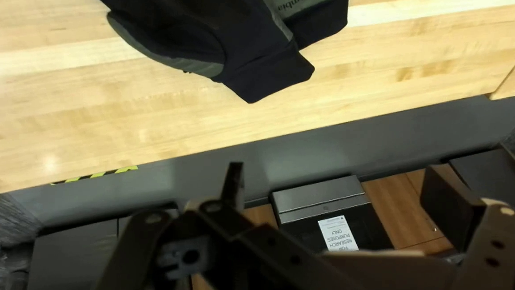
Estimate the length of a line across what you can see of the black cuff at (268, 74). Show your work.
Real span: about 8.6 cm
Edge pixels: (233, 91), (304, 58)
Span in pixels = sqrt((304 - 233)^2 + (91 - 58)^2) = 78 px
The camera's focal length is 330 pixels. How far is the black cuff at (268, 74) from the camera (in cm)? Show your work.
Depth = focal length * real span / span in pixels = 330 * 8.6 / 78 = 36.4 cm
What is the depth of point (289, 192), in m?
2.758
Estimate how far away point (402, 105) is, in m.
0.537
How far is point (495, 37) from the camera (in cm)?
46.9
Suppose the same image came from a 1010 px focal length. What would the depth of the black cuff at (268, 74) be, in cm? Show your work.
Depth = focal length * real span / span in pixels = 1010 * 8.6 / 78 = 111.4 cm
